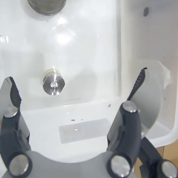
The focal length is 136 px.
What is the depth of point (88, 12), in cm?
18.8
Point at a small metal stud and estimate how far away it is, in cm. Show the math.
Position in the image: (54, 84)
Opposite edges: (43, 78), (64, 85)
Span in the image = √((64 − 43)² + (85 − 78)²) = 22 px
Real span ≈ 2.5 cm
Distance from the camera = focal length × real span ÷ span in the image = 136 × 2.5 ÷ 22 = 15.5 cm
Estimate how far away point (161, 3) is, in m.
0.125
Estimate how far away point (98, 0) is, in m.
0.188
